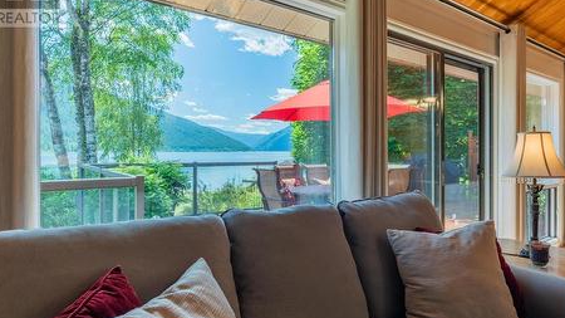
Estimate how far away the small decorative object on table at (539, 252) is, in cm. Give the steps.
Edges: (539, 240), (539, 266)
Physical span ~ 13.2 cm
Apparent span = 266 - 240 = 26 px
Focal length ~ 390 px
Distance from the camera = focal length * physical span / apparent span = 390 * 13.2 / 26 = 198.0 cm
